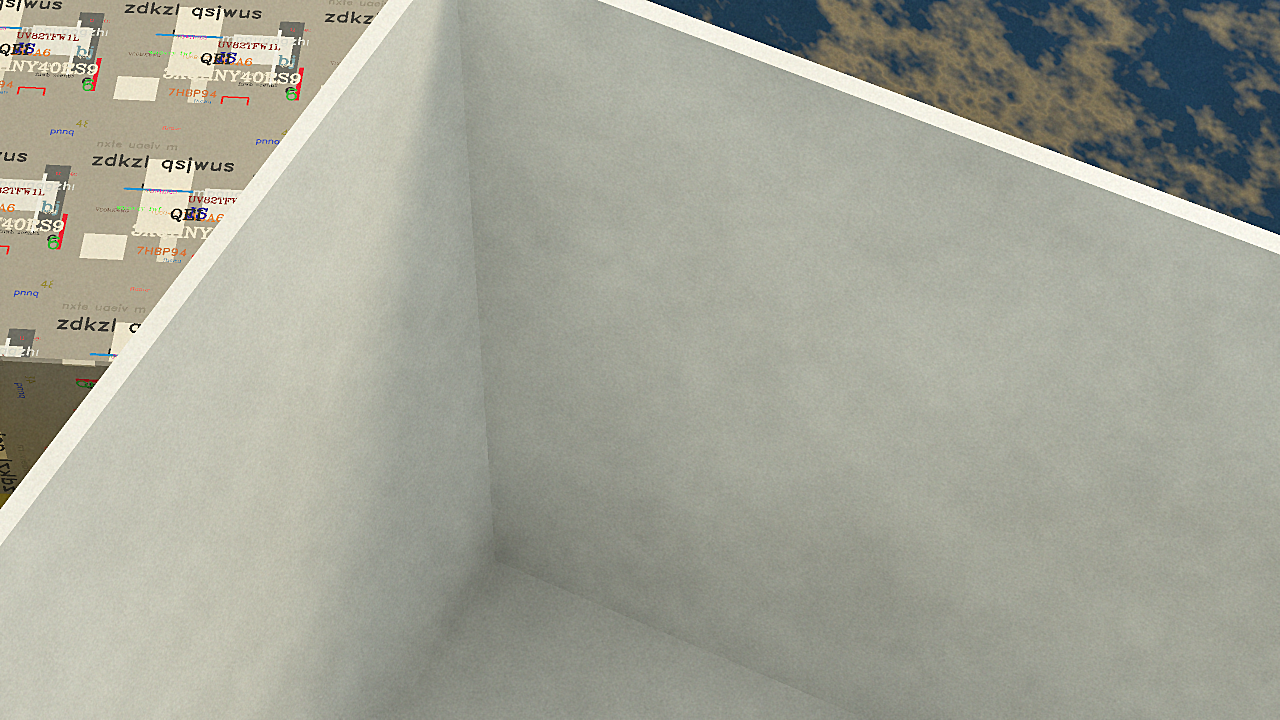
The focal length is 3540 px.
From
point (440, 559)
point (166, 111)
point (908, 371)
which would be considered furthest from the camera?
point (166, 111)

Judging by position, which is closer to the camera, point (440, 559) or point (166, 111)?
point (440, 559)

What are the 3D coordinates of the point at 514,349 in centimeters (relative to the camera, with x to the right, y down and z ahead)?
(-2.9, -0.2, 80.7)

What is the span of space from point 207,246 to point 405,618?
193 millimetres

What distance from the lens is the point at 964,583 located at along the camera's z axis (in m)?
0.790

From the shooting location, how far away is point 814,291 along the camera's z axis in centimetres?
73.7

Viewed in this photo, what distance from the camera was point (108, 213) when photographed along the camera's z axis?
880mm

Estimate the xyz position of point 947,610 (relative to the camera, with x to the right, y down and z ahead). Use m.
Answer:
(0.069, 0.057, 0.801)

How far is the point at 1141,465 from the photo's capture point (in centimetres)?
72.7

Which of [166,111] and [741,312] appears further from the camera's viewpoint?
[166,111]

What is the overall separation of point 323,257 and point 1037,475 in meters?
0.159

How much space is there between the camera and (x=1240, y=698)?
0.772 m

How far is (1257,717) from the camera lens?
2.539ft

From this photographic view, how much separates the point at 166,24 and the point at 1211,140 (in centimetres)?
50.9

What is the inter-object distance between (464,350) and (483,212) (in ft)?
0.143

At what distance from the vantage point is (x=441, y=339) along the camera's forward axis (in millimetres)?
787

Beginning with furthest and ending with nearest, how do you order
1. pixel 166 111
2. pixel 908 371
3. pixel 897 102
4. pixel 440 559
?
pixel 166 111 → pixel 440 559 → pixel 908 371 → pixel 897 102

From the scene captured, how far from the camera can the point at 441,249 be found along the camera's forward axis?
767 millimetres

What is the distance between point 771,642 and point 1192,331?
19.1 centimetres

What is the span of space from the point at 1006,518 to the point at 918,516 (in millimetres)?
23

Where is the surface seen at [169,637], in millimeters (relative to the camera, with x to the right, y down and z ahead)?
(-94, 55, 707)

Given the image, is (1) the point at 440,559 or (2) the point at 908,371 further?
(1) the point at 440,559

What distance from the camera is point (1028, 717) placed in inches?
32.19
